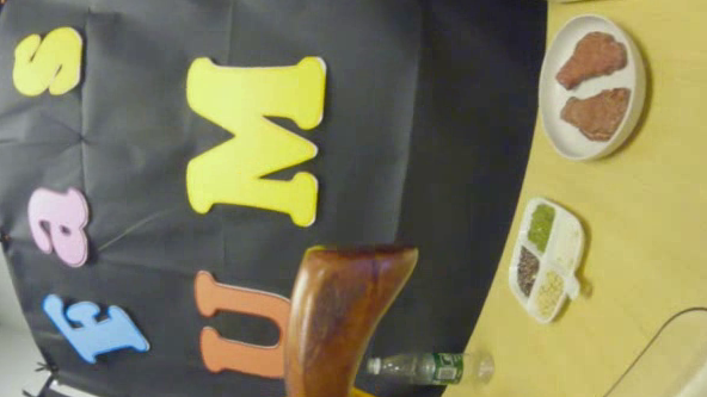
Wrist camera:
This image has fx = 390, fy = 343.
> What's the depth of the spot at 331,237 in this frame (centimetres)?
73.8
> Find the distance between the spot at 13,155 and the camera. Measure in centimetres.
71.0
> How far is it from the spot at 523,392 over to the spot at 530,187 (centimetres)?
37.5
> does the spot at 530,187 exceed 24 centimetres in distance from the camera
Yes
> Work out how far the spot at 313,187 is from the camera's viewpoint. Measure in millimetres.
720
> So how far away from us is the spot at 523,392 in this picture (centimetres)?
47.6
